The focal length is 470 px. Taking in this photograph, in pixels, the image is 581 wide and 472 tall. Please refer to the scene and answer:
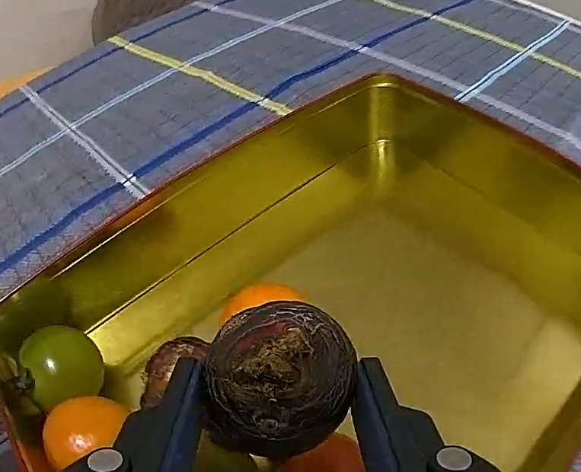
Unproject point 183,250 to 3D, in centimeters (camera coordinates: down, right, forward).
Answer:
(0.6, -5.0, 21.4)

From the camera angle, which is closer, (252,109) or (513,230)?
(513,230)

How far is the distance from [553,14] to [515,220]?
35.2cm

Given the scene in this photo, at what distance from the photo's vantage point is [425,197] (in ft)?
0.779

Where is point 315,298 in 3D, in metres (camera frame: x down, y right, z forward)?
(0.027, 0.011, 0.203)

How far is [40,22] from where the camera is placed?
1.269 meters

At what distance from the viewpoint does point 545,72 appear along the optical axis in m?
0.327

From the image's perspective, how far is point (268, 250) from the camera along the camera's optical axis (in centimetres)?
22.4

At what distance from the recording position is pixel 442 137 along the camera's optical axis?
0.764 ft

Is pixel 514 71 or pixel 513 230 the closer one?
pixel 513 230

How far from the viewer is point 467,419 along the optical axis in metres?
0.159

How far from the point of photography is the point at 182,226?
8.09 inches

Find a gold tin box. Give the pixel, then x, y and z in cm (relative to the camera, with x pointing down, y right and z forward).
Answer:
[547, 182], at (-2.6, 12.0, 19.5)

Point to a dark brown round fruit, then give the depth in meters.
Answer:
(279, 387), 0.102 meters

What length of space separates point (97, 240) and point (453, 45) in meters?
0.331

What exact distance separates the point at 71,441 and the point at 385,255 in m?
0.155

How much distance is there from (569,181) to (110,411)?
0.211 meters

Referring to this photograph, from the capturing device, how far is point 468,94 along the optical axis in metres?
0.307

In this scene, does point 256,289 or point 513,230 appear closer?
point 256,289
